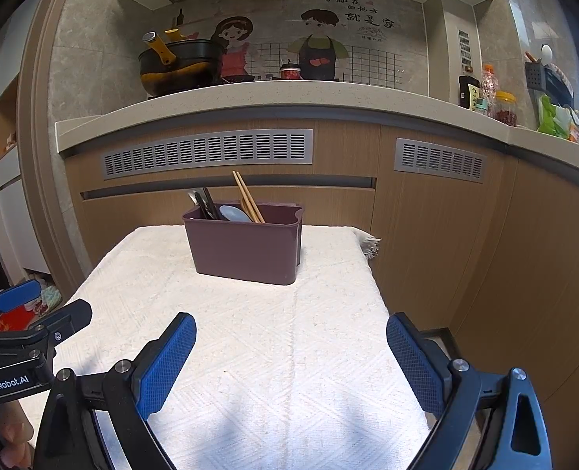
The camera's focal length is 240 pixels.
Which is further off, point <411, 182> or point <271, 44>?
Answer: Point <271, 44>
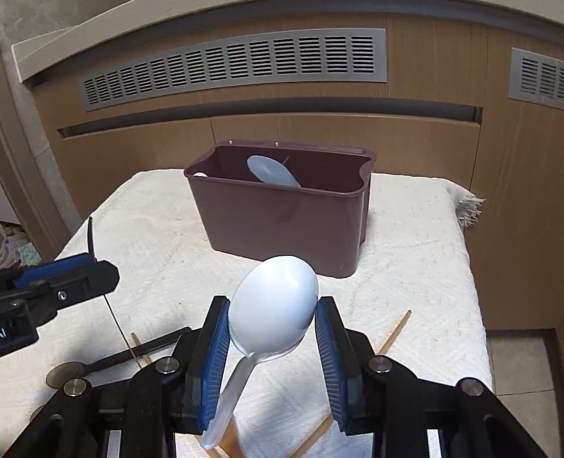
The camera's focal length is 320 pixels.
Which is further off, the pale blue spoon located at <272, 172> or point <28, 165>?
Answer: Point <28, 165>
